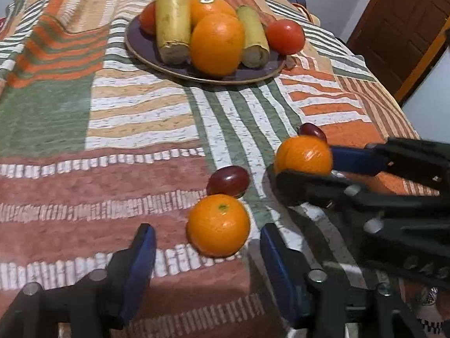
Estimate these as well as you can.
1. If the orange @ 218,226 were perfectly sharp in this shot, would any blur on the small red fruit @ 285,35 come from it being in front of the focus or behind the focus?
behind the focus
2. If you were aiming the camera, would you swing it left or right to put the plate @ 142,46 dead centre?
left
